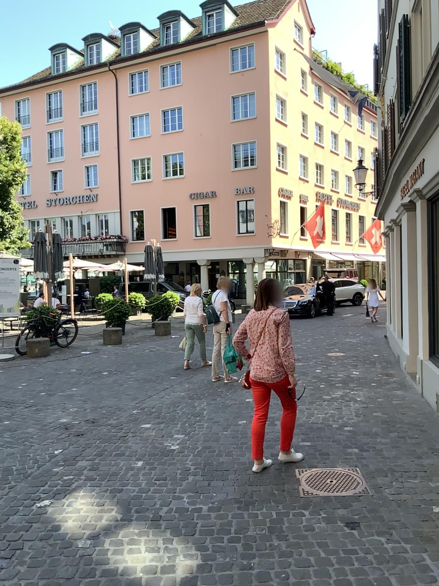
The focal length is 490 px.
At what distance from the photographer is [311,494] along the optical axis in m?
3.52

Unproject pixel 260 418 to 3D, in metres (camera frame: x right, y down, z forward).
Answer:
(0.34, 1.08, 4.15)

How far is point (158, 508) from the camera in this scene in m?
3.43

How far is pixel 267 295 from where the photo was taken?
163 inches

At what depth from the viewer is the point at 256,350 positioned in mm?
4074

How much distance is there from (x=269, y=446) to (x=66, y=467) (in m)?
1.82

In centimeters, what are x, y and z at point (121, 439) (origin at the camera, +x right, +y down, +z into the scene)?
(-101, 150, 495)

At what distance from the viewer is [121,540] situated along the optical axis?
9.91 feet

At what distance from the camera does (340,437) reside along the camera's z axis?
471 centimetres

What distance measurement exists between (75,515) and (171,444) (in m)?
1.49

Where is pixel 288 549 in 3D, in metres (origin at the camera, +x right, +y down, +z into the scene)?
(0.39, 1.48, 2.81)

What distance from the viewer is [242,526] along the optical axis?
3.11 metres

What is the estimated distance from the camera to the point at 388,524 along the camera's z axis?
10.0 feet

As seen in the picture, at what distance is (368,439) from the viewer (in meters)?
4.62
